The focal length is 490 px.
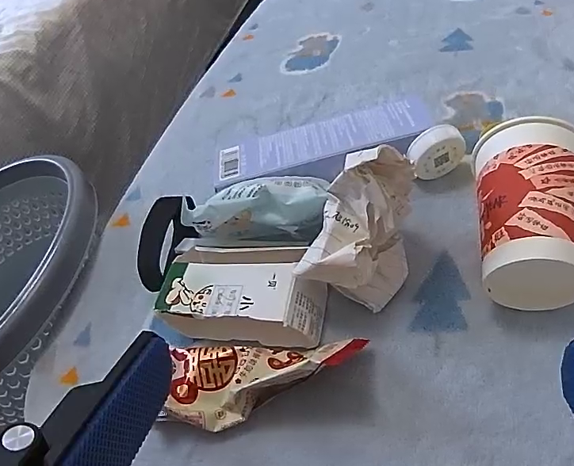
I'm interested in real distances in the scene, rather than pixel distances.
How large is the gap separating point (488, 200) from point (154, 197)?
0.255 metres

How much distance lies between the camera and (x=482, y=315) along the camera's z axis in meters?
0.235

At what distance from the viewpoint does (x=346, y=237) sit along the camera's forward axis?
0.232m

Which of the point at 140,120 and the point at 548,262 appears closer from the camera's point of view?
the point at 548,262

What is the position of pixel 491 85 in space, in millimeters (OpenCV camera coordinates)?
(168, -123, 367)

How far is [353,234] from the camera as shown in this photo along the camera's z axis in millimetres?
233

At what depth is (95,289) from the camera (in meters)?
0.323

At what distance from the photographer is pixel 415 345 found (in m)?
0.235

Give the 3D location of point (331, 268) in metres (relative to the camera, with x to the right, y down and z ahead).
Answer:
(0.020, 0.017, 0.228)

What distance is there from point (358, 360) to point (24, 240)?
16.55 inches

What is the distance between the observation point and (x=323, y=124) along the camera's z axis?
32.9 centimetres

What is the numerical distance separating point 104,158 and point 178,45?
0.376 meters

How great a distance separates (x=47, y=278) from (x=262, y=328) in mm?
162

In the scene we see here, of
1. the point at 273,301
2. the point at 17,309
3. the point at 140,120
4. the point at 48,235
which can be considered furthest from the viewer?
the point at 140,120

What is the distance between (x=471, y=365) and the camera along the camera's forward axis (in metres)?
0.218

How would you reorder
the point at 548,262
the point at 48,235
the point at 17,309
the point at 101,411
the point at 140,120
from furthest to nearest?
1. the point at 140,120
2. the point at 48,235
3. the point at 17,309
4. the point at 548,262
5. the point at 101,411

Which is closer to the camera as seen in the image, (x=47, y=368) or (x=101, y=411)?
(x=101, y=411)

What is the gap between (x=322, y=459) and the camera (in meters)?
0.208

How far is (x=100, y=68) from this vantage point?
0.866m

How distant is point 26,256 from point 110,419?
489 millimetres

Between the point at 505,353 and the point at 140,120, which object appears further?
the point at 140,120

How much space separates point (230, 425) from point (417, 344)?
10.1cm

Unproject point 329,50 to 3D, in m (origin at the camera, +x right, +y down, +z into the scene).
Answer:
(0.040, -0.187, 0.474)
